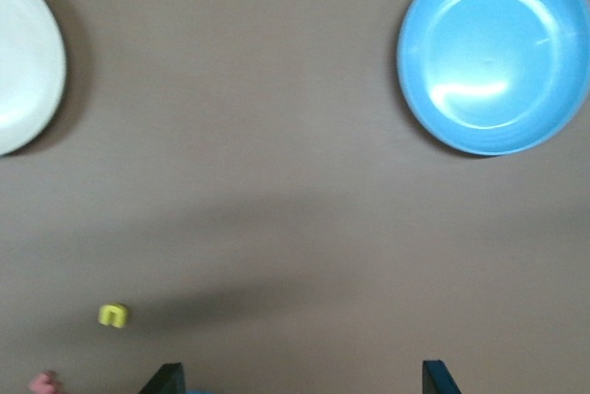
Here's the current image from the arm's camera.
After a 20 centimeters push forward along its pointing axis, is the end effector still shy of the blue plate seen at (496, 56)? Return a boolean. True
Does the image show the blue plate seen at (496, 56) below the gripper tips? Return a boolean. False.
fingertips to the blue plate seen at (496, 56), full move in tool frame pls The hand-frame displacement from the fingertips to the blue plate seen at (496, 56) is 0.187 meters to the right, 0.200 meters up and 0.279 meters forward.
